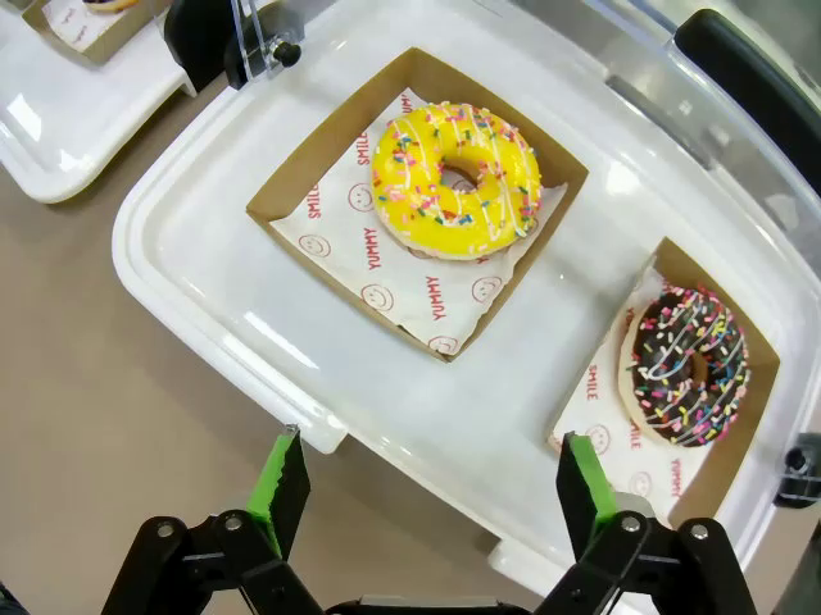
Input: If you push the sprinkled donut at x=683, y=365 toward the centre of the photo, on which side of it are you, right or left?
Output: right
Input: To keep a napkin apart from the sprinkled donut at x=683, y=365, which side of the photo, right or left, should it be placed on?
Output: left
